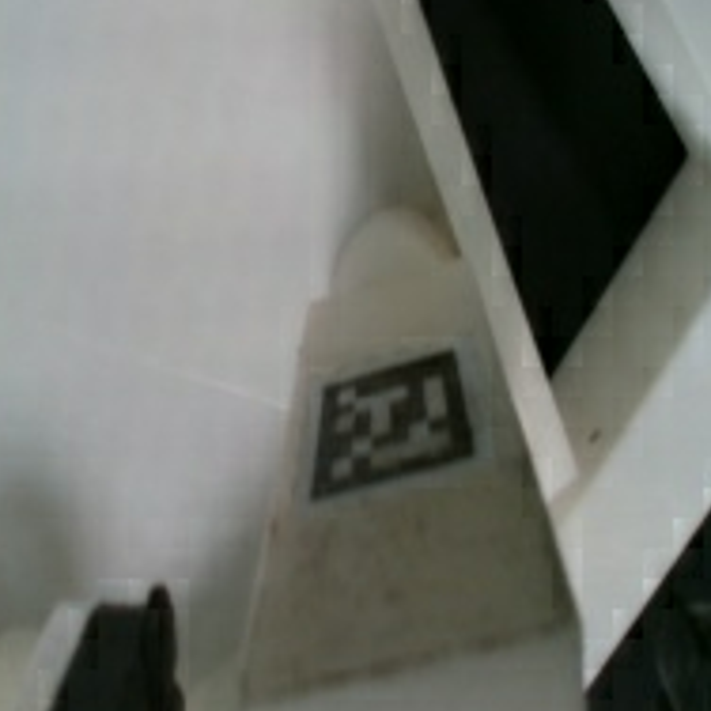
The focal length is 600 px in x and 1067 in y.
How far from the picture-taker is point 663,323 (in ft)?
0.38

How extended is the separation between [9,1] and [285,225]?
0.06 meters

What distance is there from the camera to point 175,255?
0.449ft

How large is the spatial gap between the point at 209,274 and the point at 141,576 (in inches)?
1.58

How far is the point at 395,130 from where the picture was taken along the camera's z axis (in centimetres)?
12.9

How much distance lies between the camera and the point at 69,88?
13.0cm

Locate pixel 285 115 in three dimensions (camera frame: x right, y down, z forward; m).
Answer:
(-0.015, -0.029, 0.129)

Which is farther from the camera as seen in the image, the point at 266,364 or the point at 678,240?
the point at 266,364

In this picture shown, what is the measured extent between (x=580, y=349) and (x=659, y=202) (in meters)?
0.02

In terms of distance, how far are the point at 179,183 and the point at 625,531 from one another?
0.337 feet

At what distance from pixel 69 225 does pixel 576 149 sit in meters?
0.11

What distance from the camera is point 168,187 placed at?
13.4 centimetres

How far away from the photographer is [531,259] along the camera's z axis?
0.13m

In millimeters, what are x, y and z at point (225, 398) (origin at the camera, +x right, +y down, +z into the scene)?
(-31, 6, 143)

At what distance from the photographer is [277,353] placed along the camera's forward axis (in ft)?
0.46

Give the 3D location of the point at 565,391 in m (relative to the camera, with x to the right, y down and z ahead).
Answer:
(0.047, 0.005, 0.132)

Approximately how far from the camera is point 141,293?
13.2cm

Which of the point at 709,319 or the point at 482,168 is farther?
the point at 482,168

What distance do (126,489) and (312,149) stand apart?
5.7 cm

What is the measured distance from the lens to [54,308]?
0.400 ft
